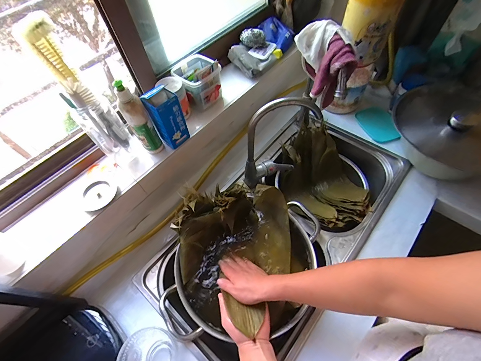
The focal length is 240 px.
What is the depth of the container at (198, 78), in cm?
63.2
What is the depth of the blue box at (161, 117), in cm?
54.1
